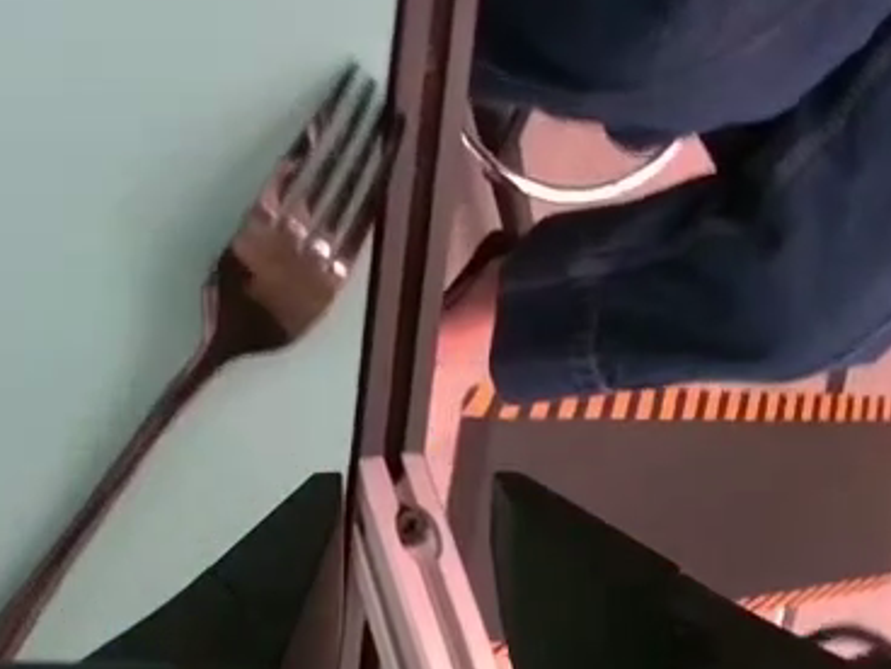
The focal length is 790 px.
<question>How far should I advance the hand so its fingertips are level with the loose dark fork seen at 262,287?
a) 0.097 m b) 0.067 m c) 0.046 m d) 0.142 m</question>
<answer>b</answer>
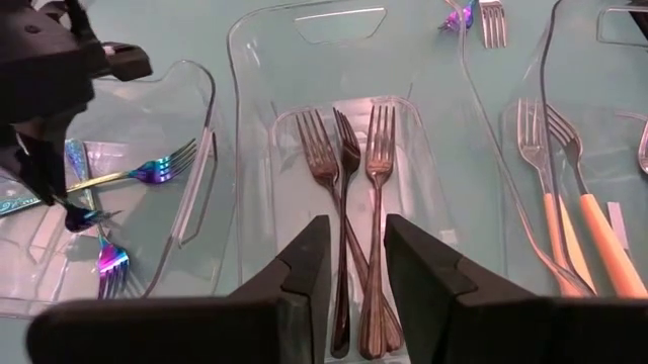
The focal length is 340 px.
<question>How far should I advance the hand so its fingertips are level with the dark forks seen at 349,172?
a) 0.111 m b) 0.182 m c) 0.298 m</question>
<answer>b</answer>
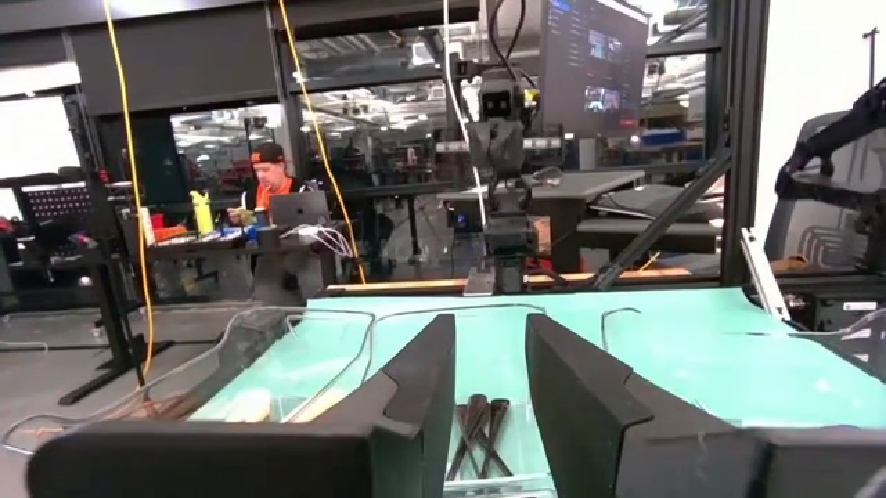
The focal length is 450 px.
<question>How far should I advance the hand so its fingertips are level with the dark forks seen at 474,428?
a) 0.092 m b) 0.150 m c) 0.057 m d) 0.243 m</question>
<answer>d</answer>
